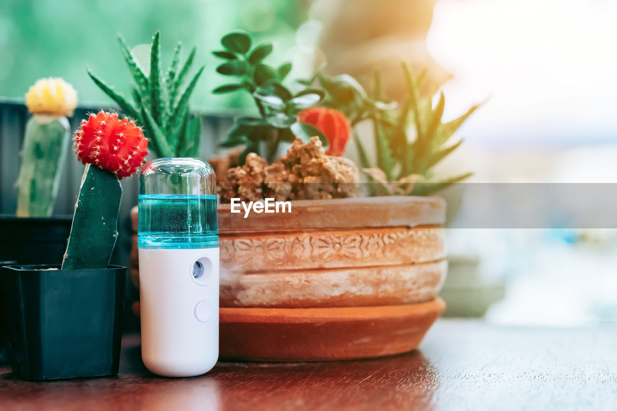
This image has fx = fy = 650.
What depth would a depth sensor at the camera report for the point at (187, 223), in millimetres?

The z-distance from the camera to the point at (187, 223) is 344 millimeters.

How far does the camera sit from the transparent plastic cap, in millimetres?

Relative to the camera, the transparent plastic cap sits at a depth of 344 millimeters.

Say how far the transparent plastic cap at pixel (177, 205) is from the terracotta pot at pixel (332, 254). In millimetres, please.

The terracotta pot at pixel (332, 254) lies at a distance from the transparent plastic cap at pixel (177, 205) of about 89 millimeters.

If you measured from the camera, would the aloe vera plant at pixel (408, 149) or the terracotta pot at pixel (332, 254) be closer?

Of the aloe vera plant at pixel (408, 149) and the terracotta pot at pixel (332, 254), the camera is closer to the terracotta pot.

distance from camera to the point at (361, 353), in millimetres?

From the lens, the point at (361, 353) is about 377 millimeters away.

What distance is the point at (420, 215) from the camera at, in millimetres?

The camera's distance to the point at (420, 215) comes out to 385 millimeters.

